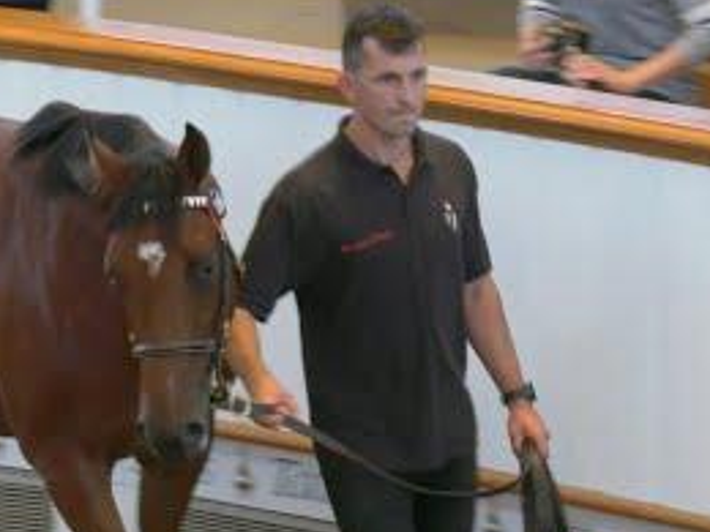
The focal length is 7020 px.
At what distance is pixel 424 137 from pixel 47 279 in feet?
2.58

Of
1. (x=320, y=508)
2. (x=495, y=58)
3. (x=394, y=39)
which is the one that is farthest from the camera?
(x=495, y=58)

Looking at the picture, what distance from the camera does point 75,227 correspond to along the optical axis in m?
13.3

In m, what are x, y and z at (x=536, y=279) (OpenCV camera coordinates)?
(0.38, 0.03, 14.73)

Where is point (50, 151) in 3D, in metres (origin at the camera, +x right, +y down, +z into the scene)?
(-0.59, -0.22, 13.57)

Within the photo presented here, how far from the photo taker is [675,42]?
53.1 feet

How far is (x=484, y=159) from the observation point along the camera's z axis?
48.8 feet

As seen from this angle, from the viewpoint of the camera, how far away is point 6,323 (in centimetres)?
1360

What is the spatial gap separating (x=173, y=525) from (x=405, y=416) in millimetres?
925

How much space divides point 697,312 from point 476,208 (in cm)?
98

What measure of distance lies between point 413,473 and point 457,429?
12 centimetres

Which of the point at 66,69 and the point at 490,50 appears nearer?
the point at 66,69

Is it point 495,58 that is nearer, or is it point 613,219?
point 613,219

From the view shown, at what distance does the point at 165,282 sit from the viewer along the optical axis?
12597 millimetres

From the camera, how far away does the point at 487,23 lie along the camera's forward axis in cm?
2441

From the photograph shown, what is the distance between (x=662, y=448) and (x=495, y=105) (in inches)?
34.2

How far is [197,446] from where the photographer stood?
41.3ft

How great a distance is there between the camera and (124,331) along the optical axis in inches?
520

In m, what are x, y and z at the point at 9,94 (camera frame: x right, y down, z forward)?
(-0.80, -0.40, 16.33)

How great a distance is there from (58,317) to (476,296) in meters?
0.79

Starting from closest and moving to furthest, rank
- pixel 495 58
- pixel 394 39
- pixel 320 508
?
pixel 394 39
pixel 320 508
pixel 495 58

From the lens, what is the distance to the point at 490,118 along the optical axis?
48.6 ft

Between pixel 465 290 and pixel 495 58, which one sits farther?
pixel 495 58
